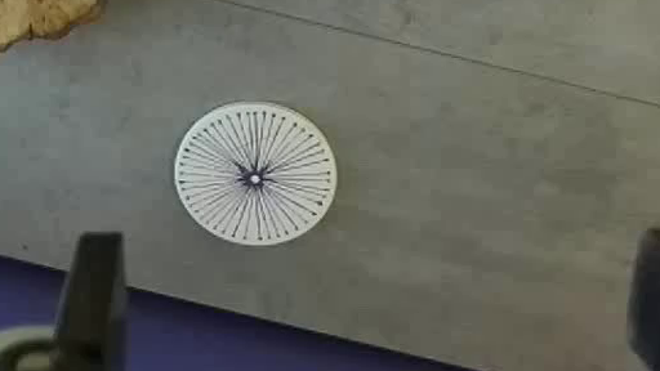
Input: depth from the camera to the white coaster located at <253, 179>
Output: About 24.0 inches
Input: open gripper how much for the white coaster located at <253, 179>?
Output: About 4.1 inches
